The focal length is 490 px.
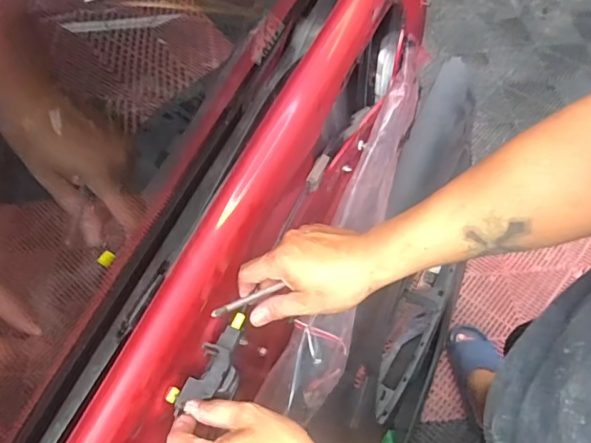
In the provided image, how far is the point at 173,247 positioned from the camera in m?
0.453

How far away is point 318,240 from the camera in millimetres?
468

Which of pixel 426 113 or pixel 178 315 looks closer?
pixel 178 315

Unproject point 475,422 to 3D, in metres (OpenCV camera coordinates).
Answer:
(0.465, 0.518, 1.253)

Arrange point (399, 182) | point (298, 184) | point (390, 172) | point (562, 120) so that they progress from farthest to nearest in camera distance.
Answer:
point (399, 182) → point (390, 172) → point (298, 184) → point (562, 120)

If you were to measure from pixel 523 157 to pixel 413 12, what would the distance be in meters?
0.450

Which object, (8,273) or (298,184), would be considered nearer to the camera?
(8,273)

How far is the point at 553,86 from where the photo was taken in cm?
193.3

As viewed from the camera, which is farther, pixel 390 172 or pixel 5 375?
pixel 390 172

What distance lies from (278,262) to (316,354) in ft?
0.768

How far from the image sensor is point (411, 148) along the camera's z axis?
948mm

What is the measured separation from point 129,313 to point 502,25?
7.577ft

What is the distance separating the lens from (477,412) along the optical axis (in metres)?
1.222

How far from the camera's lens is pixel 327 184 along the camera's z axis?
0.693m

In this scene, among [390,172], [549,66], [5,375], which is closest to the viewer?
[5,375]

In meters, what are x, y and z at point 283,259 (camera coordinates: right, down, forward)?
(-0.011, 0.036, 0.458)

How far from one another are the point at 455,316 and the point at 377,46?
86.9 cm

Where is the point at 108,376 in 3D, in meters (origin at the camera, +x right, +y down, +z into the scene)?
(-0.155, 0.129, 0.406)

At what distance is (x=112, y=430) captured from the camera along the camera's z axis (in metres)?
0.394

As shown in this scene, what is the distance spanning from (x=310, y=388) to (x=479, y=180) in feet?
1.318

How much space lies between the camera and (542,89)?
1.935m

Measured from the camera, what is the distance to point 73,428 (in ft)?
1.260

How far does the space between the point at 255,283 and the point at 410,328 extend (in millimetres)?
677
